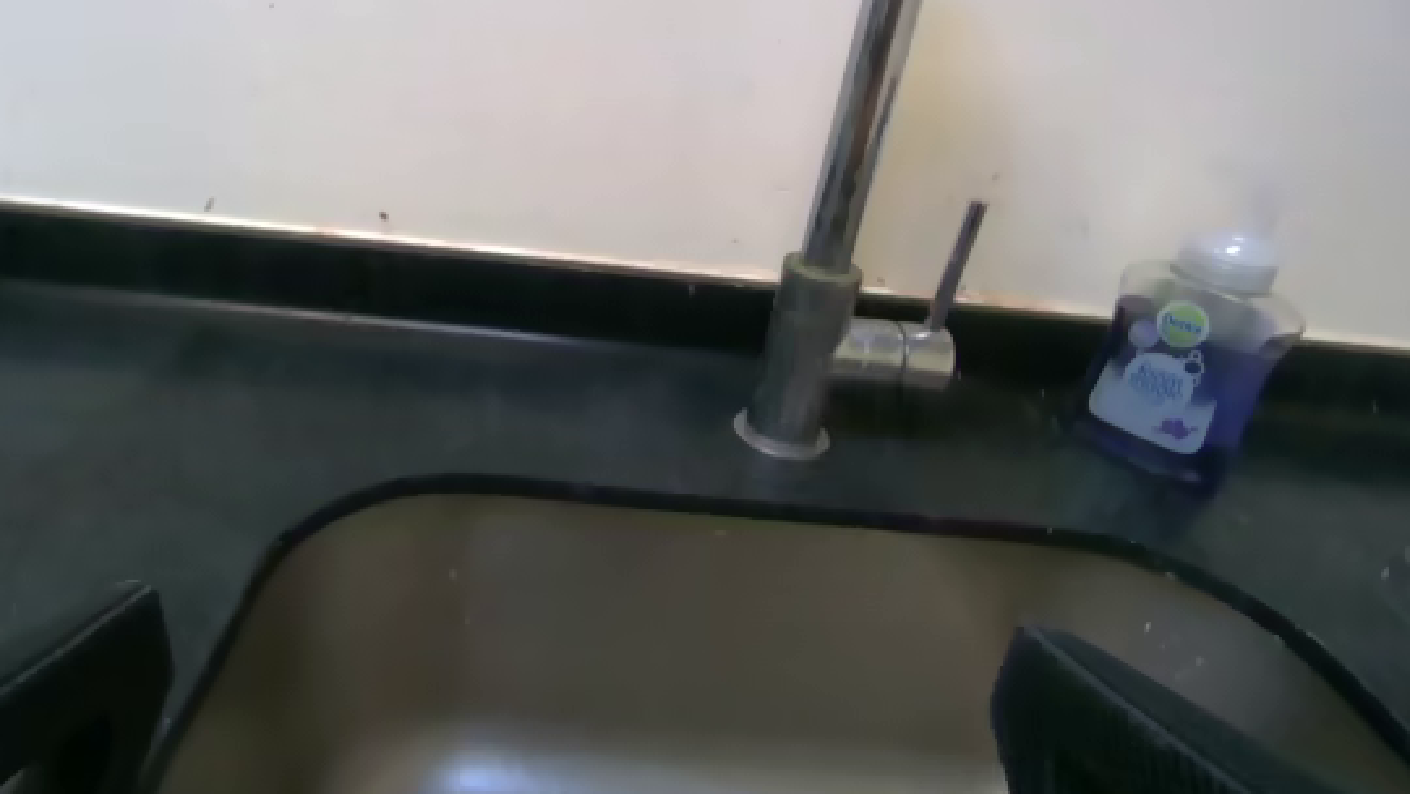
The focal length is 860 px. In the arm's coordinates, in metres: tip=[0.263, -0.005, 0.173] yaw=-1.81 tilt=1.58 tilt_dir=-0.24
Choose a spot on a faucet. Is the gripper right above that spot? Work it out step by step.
Faucet: pixel (860, 160)
Where the gripper would land: below the image
Gap right in the image ≈ 0.121 m
Gap up in the image ≈ 0.302 m
Image right, in the arm's axes = (cos(yaw), sin(yaw)) = (cos(-1.81), sin(-1.81)) = (-0.237, -0.972)
Image up, in the arm's axes = (-sin(yaw), cos(yaw)) = (0.972, -0.237)
Move = gap right * image right + gap up * image up = 0.121 * (-0.237, -0.972) + 0.302 * (0.972, -0.237) = (0.265, -0.189) m
New position = tip + move = (0.263, -0.005) + (0.265, -0.189) = (0.528, -0.194) m
Distance to move = sqrt(0.265^2 + (-0.189)^2) = 0.325 m
Lined up (within 0.02 m)? 0.325 >= 0.02, so no
